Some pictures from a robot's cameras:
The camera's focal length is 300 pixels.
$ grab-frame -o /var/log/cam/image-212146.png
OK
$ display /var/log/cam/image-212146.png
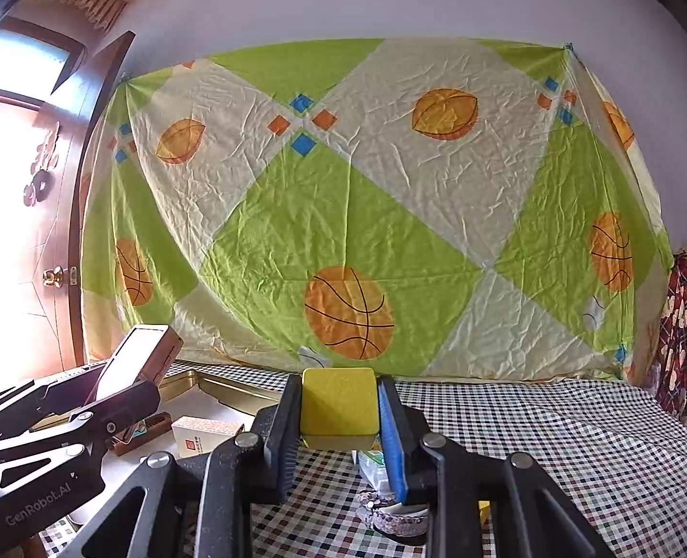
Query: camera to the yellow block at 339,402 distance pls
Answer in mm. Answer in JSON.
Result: {"answer_mm": 103}
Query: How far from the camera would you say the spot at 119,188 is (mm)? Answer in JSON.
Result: {"answer_mm": 576}
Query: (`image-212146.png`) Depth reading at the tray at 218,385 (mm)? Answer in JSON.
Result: {"answer_mm": 381}
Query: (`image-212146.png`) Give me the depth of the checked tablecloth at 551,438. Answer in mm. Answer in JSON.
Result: {"answer_mm": 269}
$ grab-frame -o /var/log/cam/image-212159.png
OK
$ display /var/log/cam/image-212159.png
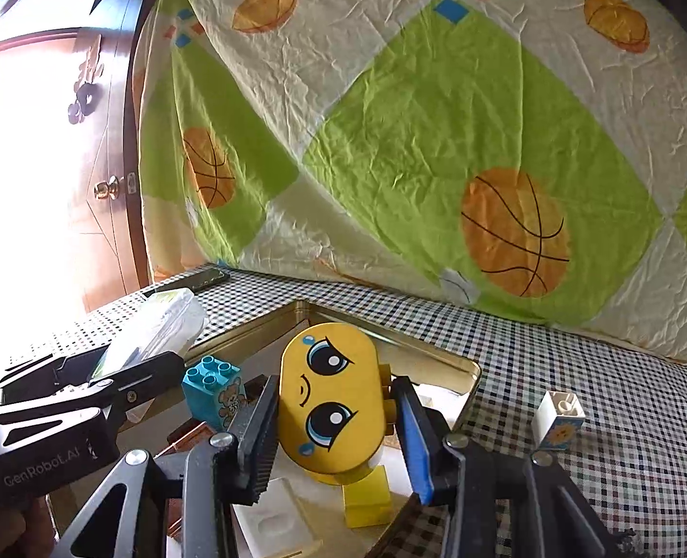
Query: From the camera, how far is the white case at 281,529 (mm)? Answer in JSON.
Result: {"answer_mm": 106}
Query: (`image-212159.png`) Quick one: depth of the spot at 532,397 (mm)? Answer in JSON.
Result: {"answer_mm": 232}
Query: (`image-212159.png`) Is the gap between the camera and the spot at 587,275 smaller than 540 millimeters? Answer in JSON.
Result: {"answer": true}
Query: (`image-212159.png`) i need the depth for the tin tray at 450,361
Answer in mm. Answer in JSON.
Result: {"answer_mm": 220}
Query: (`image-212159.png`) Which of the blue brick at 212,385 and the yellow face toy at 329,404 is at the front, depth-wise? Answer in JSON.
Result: {"answer": "yellow face toy"}
